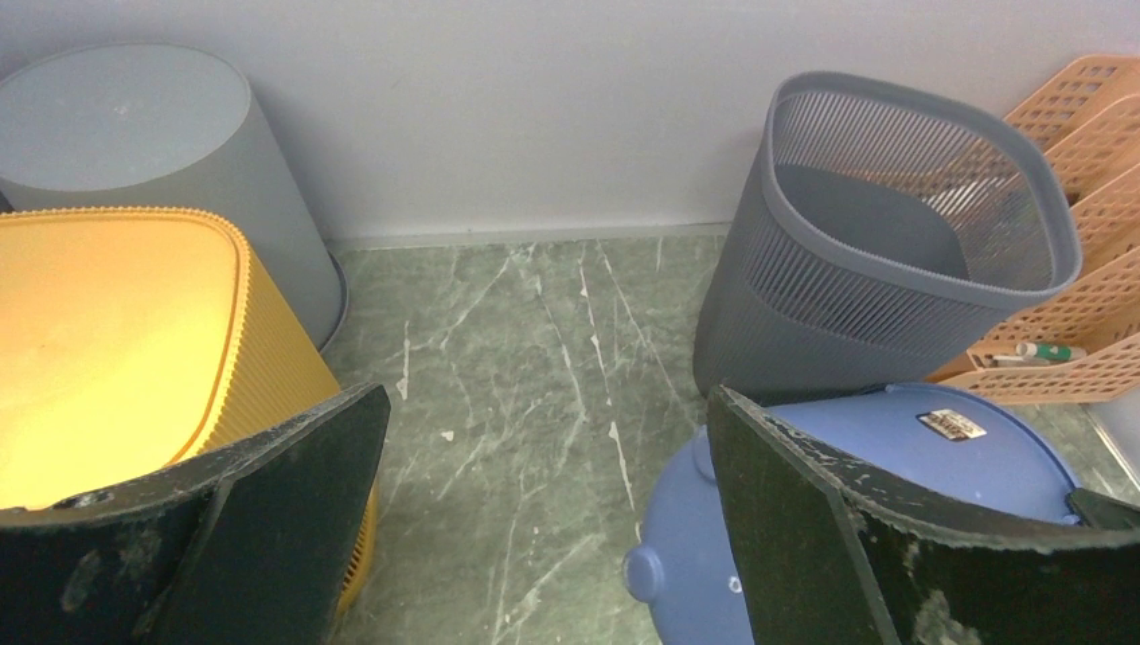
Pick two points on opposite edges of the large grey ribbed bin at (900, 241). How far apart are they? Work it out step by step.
True span ~ 22.6 cm
Opposite edges: (736, 219), (1028, 306)
Apparent span = sqrt((1028 - 736)**2 + (306 - 219)**2) = 305 px
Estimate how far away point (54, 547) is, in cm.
5.4
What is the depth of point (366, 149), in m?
0.664
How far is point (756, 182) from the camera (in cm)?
49.2
